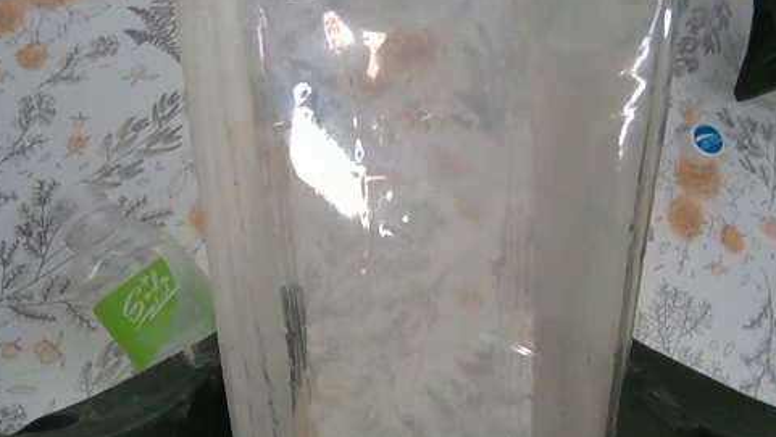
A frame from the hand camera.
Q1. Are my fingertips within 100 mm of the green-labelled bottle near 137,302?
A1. No

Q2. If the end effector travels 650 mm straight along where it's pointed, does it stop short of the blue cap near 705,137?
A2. No

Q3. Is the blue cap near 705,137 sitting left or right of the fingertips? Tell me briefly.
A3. Going by the photo, right.

